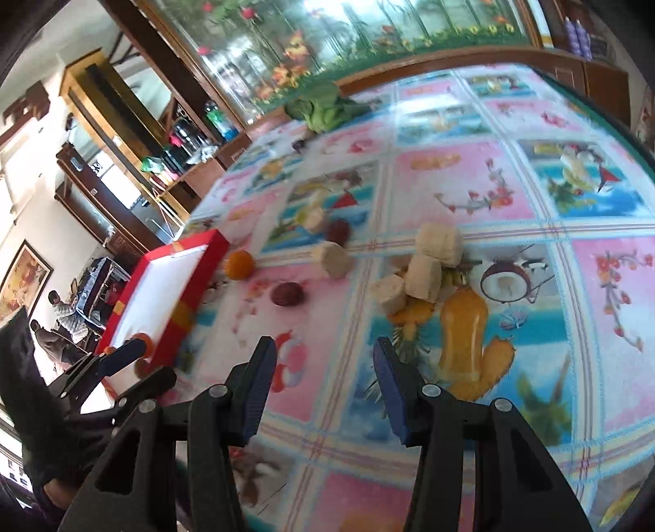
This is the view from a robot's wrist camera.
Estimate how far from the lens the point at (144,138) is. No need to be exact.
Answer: 147 cm
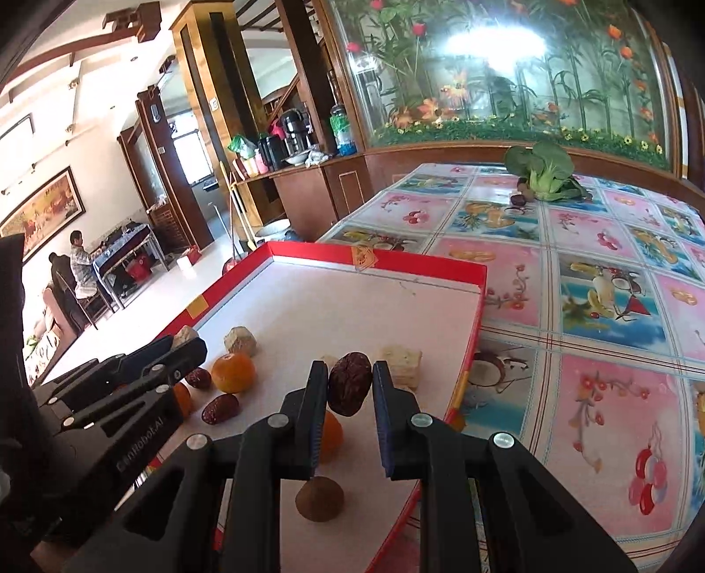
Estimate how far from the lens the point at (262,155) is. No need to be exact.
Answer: 144 cm
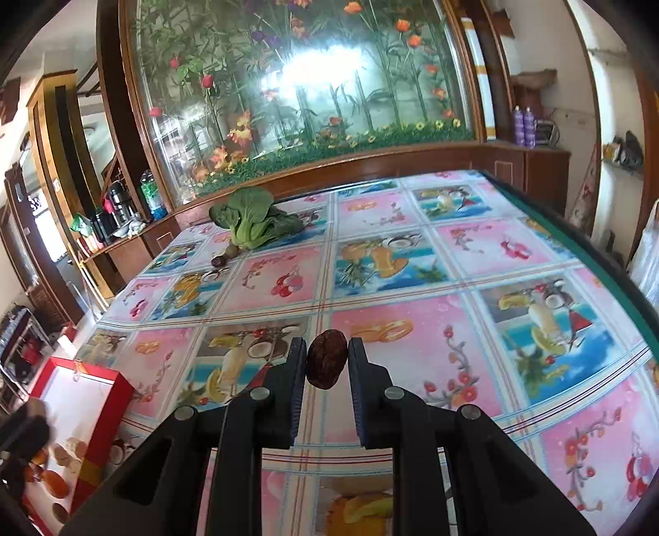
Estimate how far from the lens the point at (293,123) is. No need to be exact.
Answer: 106 cm
